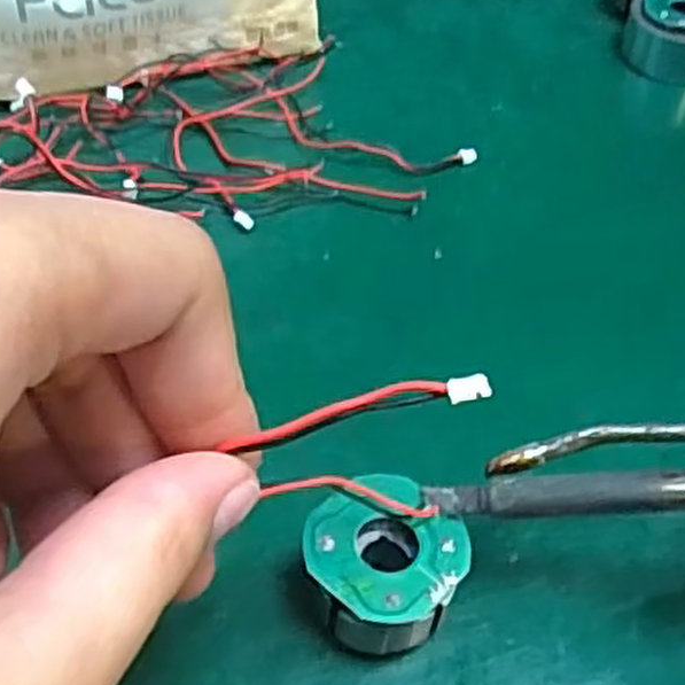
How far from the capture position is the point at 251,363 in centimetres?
23.4

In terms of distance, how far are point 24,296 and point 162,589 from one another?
4.4cm

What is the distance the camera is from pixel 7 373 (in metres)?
0.078

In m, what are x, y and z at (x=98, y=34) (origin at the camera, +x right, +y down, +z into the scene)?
(-0.079, -0.099, 0.294)

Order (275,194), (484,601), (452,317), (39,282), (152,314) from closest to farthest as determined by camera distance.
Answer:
(39,282) < (152,314) < (484,601) < (452,317) < (275,194)

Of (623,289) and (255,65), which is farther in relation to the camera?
(255,65)

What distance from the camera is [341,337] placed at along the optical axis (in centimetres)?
24.2

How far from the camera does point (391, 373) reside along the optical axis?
0.234 m

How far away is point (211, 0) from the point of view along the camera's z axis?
30.4cm

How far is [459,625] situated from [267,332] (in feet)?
0.305

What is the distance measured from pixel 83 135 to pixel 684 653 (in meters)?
0.225

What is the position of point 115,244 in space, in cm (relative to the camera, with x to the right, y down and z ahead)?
(-2.3, -1.0, 9.2)

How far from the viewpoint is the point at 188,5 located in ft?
0.986

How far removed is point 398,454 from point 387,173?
0.347ft

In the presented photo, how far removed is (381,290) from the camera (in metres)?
0.255

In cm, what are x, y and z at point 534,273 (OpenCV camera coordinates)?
(5.6, -2.0, 26.3)

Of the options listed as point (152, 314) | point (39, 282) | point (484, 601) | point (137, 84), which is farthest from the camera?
point (137, 84)

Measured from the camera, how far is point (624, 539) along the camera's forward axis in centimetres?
20.4

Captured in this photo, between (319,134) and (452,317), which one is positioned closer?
(452,317)

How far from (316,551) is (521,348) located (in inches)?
3.71

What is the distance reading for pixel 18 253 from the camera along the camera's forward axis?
0.261 feet

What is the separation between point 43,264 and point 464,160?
0.760 feet

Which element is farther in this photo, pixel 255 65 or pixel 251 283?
pixel 255 65
